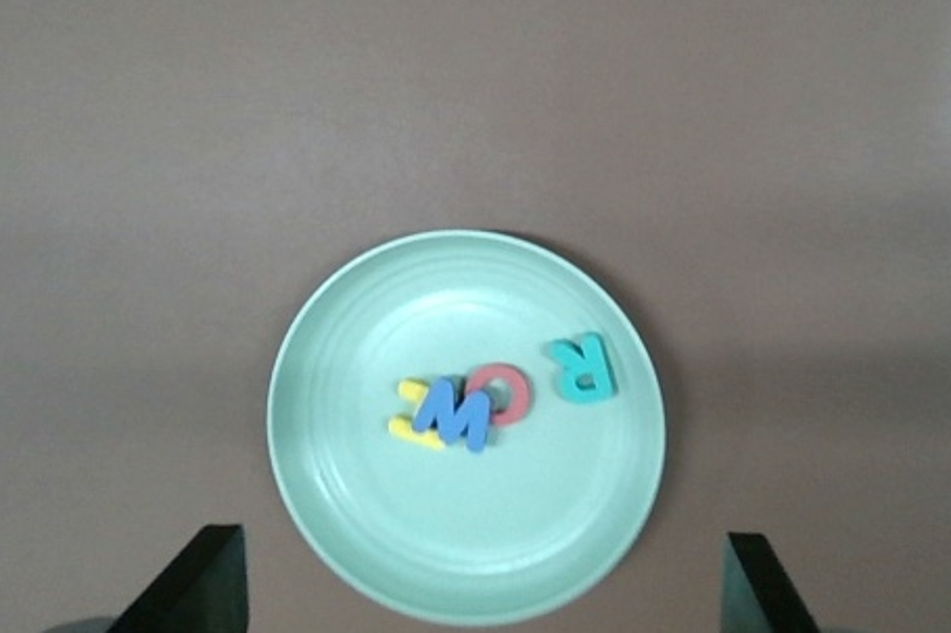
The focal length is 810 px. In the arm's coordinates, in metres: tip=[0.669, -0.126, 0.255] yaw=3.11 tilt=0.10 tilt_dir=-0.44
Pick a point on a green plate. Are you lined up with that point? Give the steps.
Green plate: pixel (462, 537)
Where the gripper would land: (562, 365)
Error right in the image ≈ -0.055 m
Error up in the image ≈ -0.093 m
Image right, in the arm's axes = (cos(yaw), sin(yaw)) = (cos(3.11), sin(3.11)) = (-1.000, 0.032)
Image up, in the arm's axes = (-sin(yaw), cos(yaw)) = (-0.032, -1.000)
Move = error right · image right + error up · image up = -0.055 · (-1.000, 0.032) + (-0.093) · (-0.032, -1.000) = (0.058, 0.091) m
Goal = tip + move = (0.669, -0.126) + (0.058, 0.091) = (0.727, -0.035) m
Length of the move = √(0.058² + 0.091²) = 0.108 m
Lined up (within 0.02 m)? 0.108 ≥ 0.02, so no
